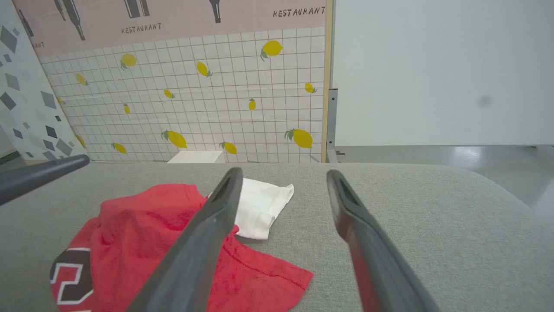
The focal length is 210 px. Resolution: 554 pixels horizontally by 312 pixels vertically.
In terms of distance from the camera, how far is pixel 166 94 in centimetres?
89.7

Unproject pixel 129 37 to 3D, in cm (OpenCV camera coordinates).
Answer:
(-57.7, -45.8, 80.4)

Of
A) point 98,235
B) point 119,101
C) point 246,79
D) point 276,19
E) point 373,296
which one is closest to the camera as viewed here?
point 373,296

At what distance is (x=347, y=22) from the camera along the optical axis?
2.775 ft

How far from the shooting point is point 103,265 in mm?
171

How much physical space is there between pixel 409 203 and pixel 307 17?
670 millimetres

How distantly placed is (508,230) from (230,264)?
1.129ft

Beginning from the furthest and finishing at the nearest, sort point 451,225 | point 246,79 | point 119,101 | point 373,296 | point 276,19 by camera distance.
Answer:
point 119,101, point 246,79, point 276,19, point 451,225, point 373,296

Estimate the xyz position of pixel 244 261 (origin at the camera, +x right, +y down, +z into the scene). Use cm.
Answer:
(-3.6, 11.5, 23.0)

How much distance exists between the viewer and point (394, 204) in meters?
0.307

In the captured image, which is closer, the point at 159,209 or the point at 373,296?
the point at 373,296

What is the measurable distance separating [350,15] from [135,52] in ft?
2.840

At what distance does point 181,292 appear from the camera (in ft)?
0.184

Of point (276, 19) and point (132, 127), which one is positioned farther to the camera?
point (132, 127)

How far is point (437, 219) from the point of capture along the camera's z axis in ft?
0.911

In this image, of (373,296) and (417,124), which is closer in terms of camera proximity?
(373,296)

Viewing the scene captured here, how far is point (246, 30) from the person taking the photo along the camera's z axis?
29.52 inches

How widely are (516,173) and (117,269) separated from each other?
4.939ft

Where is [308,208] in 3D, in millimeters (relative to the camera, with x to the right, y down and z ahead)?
(44, 76, 307)

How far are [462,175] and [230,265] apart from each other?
1.366 ft

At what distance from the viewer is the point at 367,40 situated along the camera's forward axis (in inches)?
34.09

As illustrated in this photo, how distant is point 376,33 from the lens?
0.850 meters

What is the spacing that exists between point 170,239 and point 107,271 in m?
0.053
